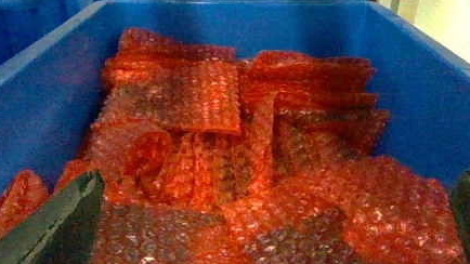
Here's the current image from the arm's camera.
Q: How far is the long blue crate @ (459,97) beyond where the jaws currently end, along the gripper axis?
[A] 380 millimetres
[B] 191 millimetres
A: B
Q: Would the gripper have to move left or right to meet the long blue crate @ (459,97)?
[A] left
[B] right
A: B
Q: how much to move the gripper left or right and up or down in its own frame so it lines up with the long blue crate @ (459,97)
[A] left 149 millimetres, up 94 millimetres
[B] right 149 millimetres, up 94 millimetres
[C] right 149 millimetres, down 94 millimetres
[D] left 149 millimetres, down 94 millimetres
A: C
